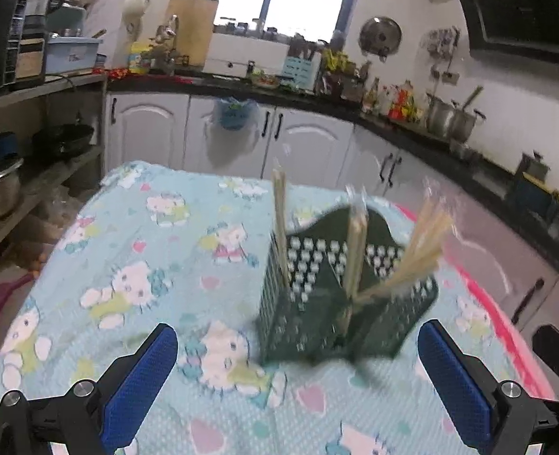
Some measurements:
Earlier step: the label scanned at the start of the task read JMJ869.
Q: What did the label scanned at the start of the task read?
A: JMJ869
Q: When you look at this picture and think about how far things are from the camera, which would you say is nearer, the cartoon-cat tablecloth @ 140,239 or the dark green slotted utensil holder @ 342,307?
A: the dark green slotted utensil holder
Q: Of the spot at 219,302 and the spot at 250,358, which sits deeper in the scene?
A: the spot at 219,302
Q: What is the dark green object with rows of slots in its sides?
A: A utensil holder
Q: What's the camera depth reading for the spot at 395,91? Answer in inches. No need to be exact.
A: ~60 inches
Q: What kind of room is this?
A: A kitchen
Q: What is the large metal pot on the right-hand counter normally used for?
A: Cooking food
